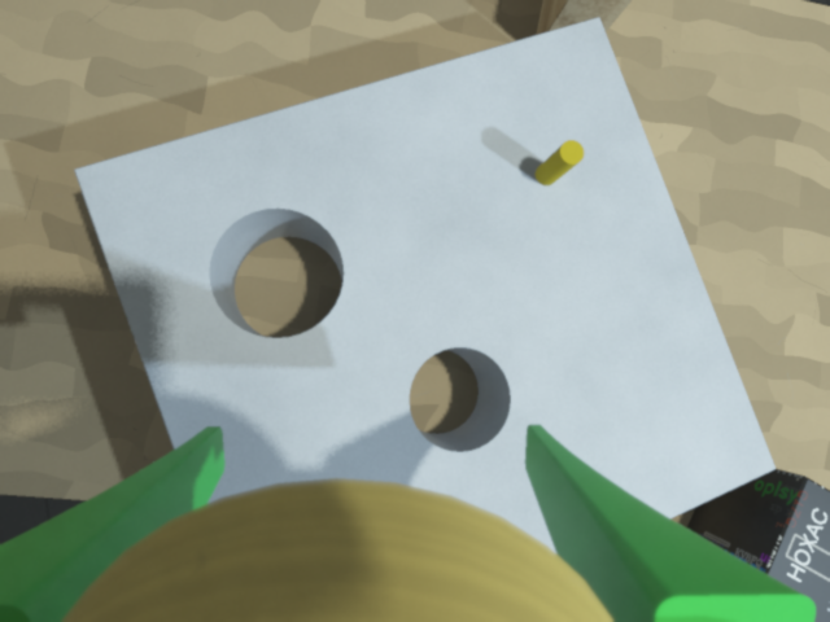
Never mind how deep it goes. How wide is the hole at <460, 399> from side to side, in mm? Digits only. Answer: 34
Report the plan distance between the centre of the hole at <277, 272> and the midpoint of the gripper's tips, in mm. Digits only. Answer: 55
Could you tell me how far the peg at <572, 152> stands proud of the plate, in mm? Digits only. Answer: 21
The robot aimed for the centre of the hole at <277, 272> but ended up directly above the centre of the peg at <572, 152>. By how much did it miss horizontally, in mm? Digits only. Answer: 97
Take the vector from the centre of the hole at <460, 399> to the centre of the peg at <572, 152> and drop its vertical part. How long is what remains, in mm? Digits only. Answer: 83
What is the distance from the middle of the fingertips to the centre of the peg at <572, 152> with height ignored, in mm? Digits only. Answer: 104
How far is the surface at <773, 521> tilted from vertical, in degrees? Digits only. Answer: 0
